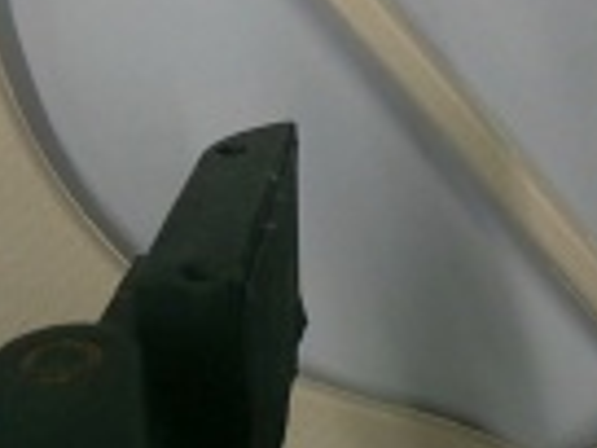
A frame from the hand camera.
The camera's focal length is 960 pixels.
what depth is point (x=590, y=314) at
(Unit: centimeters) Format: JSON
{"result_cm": 14.0}
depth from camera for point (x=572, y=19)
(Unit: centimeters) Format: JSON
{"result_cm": 13.5}
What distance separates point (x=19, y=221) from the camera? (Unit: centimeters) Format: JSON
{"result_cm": 14.4}
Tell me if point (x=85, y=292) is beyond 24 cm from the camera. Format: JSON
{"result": false}
